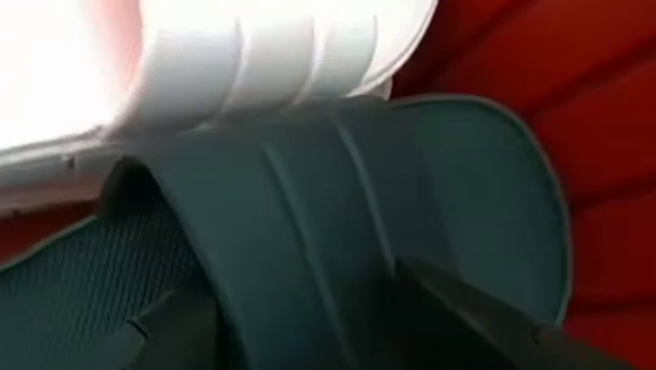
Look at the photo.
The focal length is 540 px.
Quick one: pixel <207, 369> nearer the lens than pixel <7, 98>?
Yes.
Which is the closer of the two, pixel <618, 350> or the pink slide at <62, 15>?
pink slide at <62, 15>
I want to know how far pixel <514, 349> is from the camera. Measure in centimetres. Just the number.
6.9
distance from camera to pixel <618, 153> in centimetres? Just the number.
15.3
